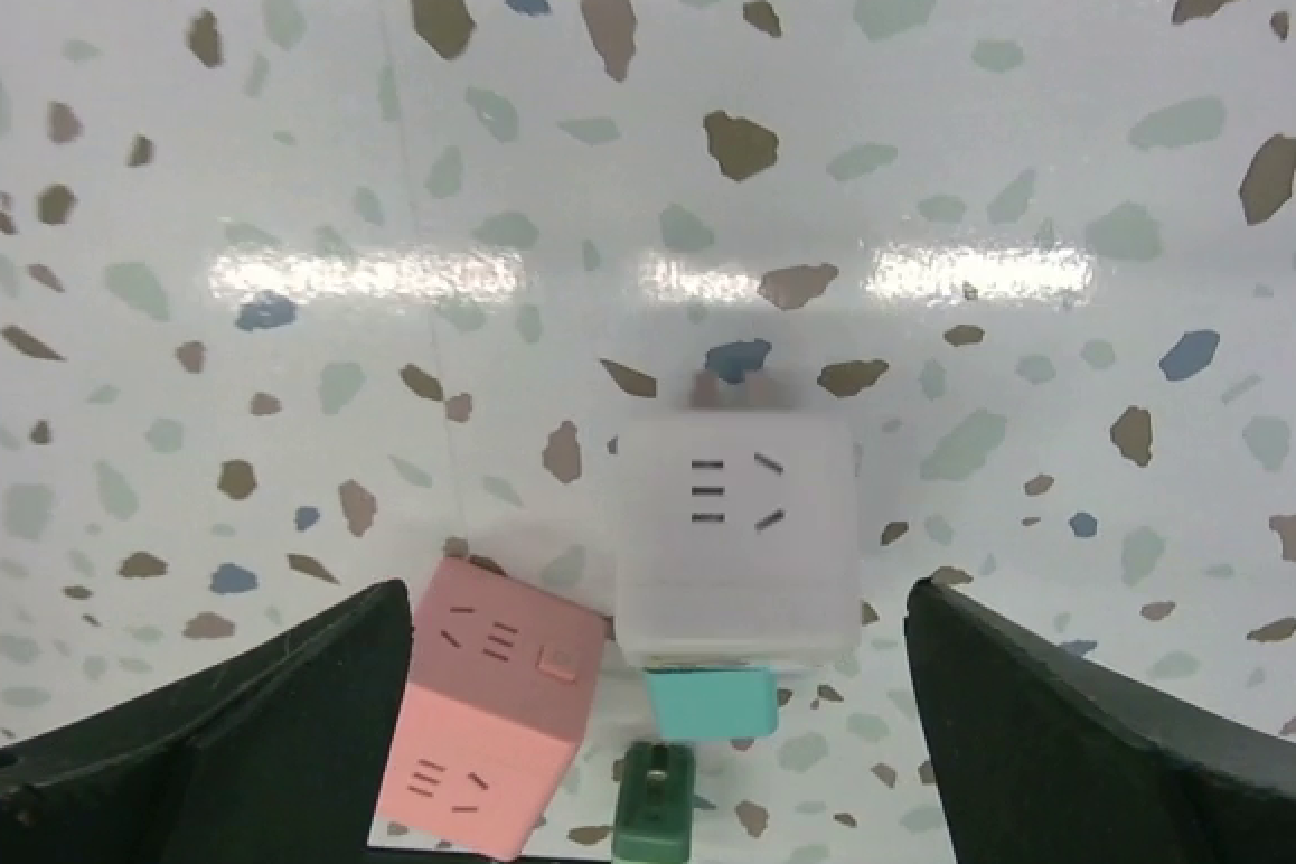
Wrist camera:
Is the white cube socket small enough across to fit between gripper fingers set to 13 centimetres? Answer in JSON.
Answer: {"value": true}
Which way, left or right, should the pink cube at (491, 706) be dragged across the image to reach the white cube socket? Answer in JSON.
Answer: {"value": "right"}
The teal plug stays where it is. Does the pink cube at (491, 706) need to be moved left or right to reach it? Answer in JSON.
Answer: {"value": "right"}
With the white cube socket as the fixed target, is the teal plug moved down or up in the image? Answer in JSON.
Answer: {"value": "up"}
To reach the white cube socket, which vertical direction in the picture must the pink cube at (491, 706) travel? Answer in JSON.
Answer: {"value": "up"}
